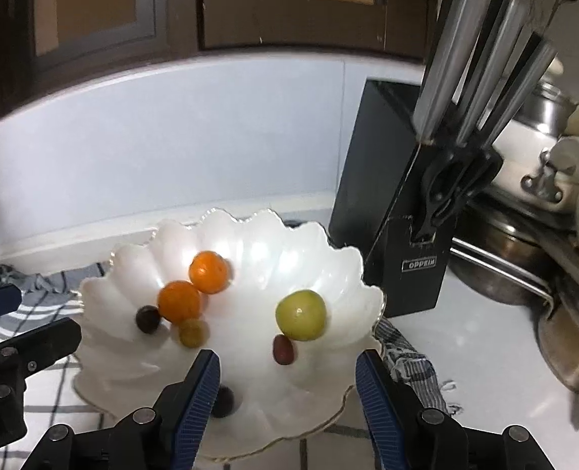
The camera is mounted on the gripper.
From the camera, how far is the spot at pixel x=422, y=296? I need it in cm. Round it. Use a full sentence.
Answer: The z-distance from the camera to the spot at pixel x=422, y=296 is 31 cm.
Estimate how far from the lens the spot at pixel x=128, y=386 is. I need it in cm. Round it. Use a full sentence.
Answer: In camera coordinates, the spot at pixel x=128, y=386 has a depth of 21 cm.
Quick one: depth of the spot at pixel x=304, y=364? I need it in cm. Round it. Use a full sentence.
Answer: The depth of the spot at pixel x=304, y=364 is 26 cm.
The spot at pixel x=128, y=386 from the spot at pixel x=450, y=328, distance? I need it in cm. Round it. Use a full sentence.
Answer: Measured point to point, the spot at pixel x=128, y=386 and the spot at pixel x=450, y=328 are 33 cm apart.
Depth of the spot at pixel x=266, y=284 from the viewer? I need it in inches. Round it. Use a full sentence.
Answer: The camera is separated from the spot at pixel x=266, y=284 by 14 in.
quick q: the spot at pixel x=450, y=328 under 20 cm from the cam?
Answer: No
